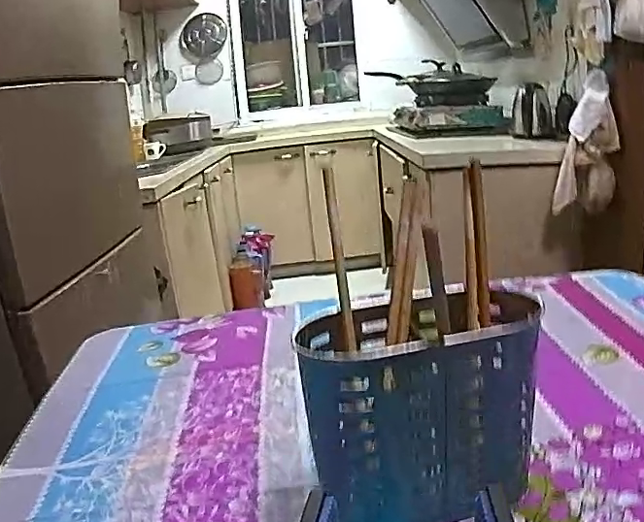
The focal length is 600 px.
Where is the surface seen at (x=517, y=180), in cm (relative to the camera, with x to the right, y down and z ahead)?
(58.9, -25.6, 175.9)

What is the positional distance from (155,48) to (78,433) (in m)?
3.321

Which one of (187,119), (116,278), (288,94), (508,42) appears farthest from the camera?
(288,94)

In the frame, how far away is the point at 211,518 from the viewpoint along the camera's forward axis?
1.317ft

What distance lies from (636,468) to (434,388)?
0.200 m

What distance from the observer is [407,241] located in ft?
1.265

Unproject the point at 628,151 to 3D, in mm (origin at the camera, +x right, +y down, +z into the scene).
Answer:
(839, -330, 1498)

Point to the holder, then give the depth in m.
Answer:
(421,425), 0.330 m

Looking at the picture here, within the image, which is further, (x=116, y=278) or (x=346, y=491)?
(x=116, y=278)

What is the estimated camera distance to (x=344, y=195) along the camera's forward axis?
127.84 inches

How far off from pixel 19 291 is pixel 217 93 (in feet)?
9.453

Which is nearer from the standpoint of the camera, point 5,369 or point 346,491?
point 346,491

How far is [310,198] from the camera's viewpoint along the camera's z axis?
3265 mm

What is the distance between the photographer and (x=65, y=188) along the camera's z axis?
1.009 meters

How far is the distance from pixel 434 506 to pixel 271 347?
355 millimetres

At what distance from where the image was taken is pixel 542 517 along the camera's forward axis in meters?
0.355

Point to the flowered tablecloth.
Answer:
(173,464)

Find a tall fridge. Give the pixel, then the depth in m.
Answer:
(37, 75), 0.906 m

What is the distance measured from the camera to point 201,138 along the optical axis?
312.1 centimetres

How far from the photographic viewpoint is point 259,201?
128.52 inches
